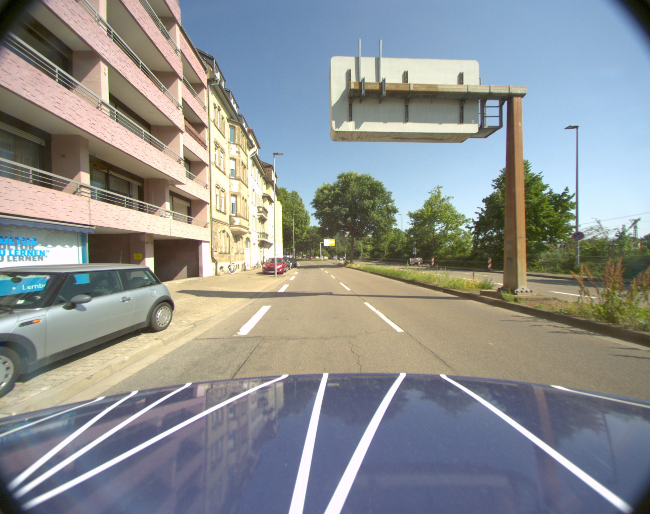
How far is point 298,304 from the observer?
8.34 m

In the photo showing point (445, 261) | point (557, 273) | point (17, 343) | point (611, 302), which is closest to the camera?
point (17, 343)

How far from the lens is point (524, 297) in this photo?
21.4 ft

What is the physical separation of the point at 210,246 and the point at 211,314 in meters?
11.3

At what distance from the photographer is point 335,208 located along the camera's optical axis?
2850 cm

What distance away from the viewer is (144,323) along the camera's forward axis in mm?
4336

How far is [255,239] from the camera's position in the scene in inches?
1178

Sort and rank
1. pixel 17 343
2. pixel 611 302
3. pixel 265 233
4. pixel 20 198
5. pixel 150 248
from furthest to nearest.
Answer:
pixel 265 233
pixel 150 248
pixel 20 198
pixel 611 302
pixel 17 343

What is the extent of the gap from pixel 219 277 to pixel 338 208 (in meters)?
16.8

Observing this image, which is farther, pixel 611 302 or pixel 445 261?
pixel 445 261

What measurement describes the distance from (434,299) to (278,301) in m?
5.80

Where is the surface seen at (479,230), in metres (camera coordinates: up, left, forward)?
(3.49, -18.58, 27.61)

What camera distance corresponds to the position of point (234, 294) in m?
10.7

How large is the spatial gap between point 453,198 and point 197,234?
3817 centimetres

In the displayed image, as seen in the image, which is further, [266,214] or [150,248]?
[266,214]

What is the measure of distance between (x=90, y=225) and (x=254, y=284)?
8013mm

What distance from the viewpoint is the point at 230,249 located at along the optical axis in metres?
20.9

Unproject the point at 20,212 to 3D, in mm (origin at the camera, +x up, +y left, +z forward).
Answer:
(1235, 8122, 6065)

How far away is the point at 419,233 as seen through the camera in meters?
43.5

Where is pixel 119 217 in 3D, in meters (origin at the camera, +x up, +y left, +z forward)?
(1.65, 8.24, 9.11)

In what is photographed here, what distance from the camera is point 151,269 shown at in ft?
40.1

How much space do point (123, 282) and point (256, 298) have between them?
5.96 metres

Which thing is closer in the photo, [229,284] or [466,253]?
[229,284]
